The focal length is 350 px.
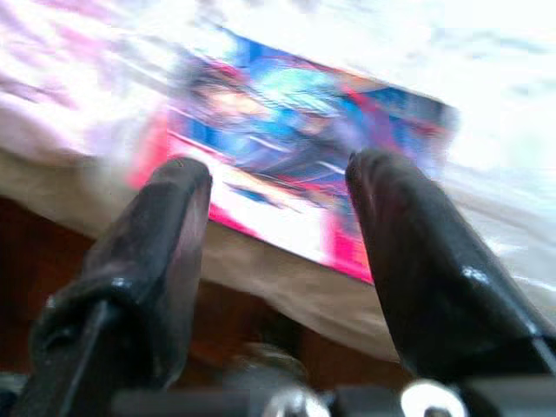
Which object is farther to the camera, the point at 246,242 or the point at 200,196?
the point at 246,242

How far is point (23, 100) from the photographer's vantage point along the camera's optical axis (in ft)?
0.865

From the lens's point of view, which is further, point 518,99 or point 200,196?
point 518,99

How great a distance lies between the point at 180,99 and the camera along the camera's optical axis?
298 millimetres

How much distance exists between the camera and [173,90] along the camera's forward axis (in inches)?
11.81

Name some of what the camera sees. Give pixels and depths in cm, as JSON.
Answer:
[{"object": "booklet", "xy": [295, 166], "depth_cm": 28.9}]

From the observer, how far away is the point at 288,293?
1.024 feet

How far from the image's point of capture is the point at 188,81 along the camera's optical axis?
300 millimetres

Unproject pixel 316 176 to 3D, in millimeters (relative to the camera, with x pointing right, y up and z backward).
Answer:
(32, 24, -289)

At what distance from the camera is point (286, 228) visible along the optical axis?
28.6 cm

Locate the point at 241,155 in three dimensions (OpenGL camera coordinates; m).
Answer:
(-0.030, 0.041, -0.289)

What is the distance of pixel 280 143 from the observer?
0.952 ft

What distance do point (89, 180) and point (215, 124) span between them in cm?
12.2

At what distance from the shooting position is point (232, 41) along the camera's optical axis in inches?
11.94

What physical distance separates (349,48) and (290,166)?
12.2 cm

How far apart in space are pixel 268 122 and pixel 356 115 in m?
0.075

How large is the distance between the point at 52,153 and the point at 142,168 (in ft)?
0.231

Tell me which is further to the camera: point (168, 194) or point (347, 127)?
point (347, 127)
